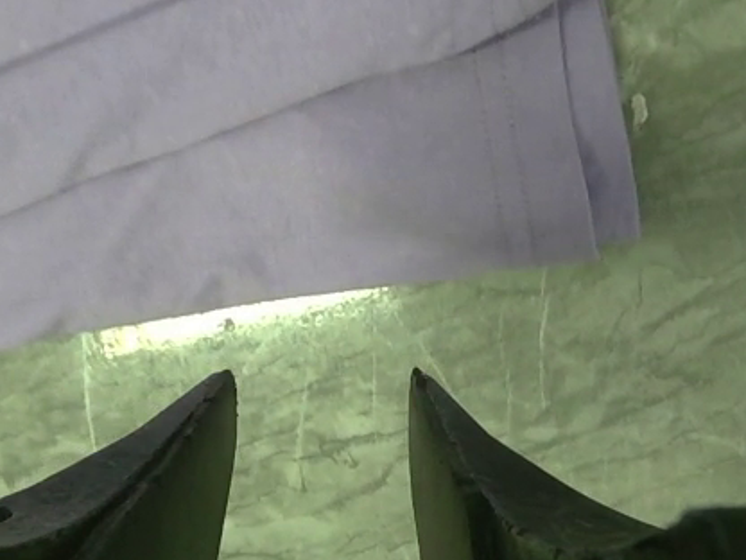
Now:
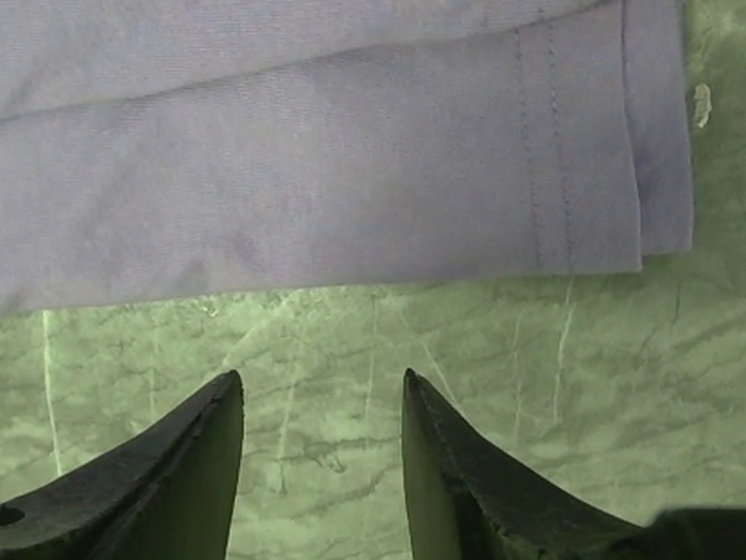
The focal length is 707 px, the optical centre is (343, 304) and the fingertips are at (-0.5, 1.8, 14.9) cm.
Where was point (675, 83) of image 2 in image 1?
[611, 92]
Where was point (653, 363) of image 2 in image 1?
[625, 344]
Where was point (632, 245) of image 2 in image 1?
[586, 234]
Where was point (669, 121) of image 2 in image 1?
[610, 125]
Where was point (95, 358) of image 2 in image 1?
[129, 374]
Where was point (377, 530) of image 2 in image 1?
[392, 521]
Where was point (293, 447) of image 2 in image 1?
[309, 446]
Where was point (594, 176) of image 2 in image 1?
[550, 177]
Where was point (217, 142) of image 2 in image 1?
[227, 174]
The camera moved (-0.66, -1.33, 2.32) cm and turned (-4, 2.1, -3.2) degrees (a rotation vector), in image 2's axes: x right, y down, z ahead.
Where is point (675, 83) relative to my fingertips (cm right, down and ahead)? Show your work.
Same point in image 1: (611, 92)
Lens distortion: small
Without the rotation = (611, 92) rotated by (4, -2.1, 3.2) degrees = (600, 55)
Shift in x = 600 − 675 = -75 px
Pixels from centre = 600 − 343 = 257 px
Depth = (focal length × move right − pixels from centre × move ahead) / shift = (707 × (-0.66) − 257 × 2.32) / (-75) = (-466.62 − 596.24) / (-75) = -1062.86 / (-75) = 14.2 cm
Right of the camera = (x − centre x) × depth / focal length = (675 − 343) × 14.2 / 707 = 6.7 cm
Down from the camera = (y − centre y) × depth / focal length = (83 − 304) × 14.2 / 707 = -4.4 cm
Offset = (right, down, depth) − fingertips = (6.7, -4.4, 14.2) − (-0.5, 1.8, 14.9) = (7.2, -6.2, -0.7) cm
If I closed now, would that point be between the fingertips? no
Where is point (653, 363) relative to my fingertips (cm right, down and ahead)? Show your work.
Same point in image 1: (625, 344)
Lens distortion: small
Without the rotation = (625, 344) rotated by (4, -2.1, 3.2) degrees = (594, 309)
Shift in x = 594 − 653 = -59 px
Pixels from centre = 594 − 343 = 251 px
Depth = (focal length × move right − pixels from centre × move ahead) / shift = (707 × (-0.66) − 251 × 2.32) / (-59) = (-466.62 − 582.32) / (-59) = -1048.94 / (-59) = 17.8 cm
Right of the camera = (x − centre x) × depth / focal length = (653 − 343) × 17.8 / 707 = 7.8 cm
Down from the camera = (y − centre y) × depth / focal length = (363 − 304) × 17.8 / 707 = 1.5 cm
Offset = (right, down, depth) − fingertips = (7.8, 1.5, 17.8) − (-0.5, 1.8, 14.9) = (8.3, -0.3, 2.9) cm
If I closed now, would that point be between the fingertips? no
